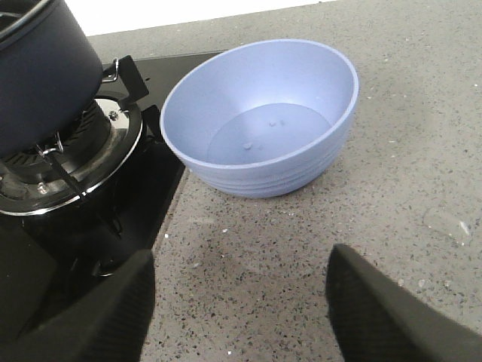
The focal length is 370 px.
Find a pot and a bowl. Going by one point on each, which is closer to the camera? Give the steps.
Pot: pixel (50, 65), depth ≈ 29.3 cm
Bowl: pixel (257, 120), depth ≈ 34.8 cm
Compare the depths: 29.3 < 34.8
Closer to the camera: pot
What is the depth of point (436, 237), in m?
0.25
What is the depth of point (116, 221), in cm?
32.2
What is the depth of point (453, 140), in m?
0.30
